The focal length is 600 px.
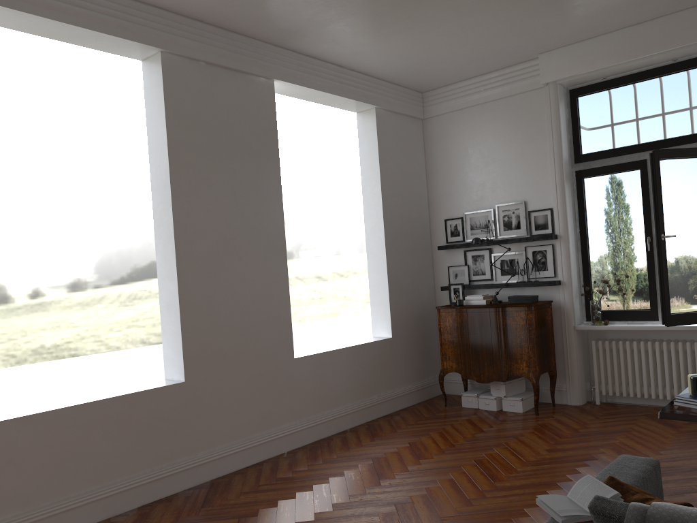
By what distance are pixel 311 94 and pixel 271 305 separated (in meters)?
2.40

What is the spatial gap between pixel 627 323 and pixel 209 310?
15.0ft

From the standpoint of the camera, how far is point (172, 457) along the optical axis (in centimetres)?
492

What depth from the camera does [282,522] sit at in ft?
13.6

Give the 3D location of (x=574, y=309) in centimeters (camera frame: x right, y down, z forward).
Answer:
(256, 39, 684)

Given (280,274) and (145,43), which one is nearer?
(145,43)

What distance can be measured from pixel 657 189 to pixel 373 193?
3082 millimetres

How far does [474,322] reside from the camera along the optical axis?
6883 millimetres

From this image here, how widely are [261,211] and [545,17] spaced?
331 centimetres

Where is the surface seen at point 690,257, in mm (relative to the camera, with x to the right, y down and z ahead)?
(3402, -175, 6003)

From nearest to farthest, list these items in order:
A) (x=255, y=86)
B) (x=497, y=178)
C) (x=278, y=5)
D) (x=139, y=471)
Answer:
1. (x=139, y=471)
2. (x=278, y=5)
3. (x=255, y=86)
4. (x=497, y=178)

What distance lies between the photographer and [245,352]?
5554 millimetres

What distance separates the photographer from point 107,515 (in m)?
4.47

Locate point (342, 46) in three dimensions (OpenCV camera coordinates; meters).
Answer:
(-0.06, -2.33, 6.16)

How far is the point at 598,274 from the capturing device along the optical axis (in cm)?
691

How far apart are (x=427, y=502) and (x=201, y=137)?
3.54 metres

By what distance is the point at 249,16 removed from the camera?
17.4 ft

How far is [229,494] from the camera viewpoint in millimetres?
4801

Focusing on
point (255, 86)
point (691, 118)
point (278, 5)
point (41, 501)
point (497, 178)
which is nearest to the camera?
point (41, 501)

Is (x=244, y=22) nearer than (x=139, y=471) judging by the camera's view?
No

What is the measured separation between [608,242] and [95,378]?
1243 centimetres

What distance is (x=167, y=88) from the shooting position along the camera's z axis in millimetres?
5079

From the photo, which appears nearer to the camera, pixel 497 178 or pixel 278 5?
pixel 278 5
